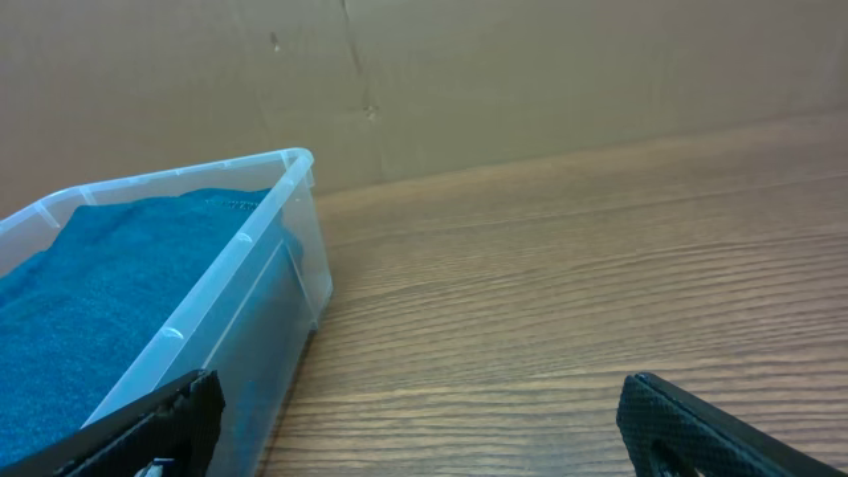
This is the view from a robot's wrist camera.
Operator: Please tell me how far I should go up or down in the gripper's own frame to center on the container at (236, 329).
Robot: 81mm down
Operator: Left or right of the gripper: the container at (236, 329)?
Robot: left
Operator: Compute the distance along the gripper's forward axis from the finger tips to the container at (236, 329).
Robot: 132mm
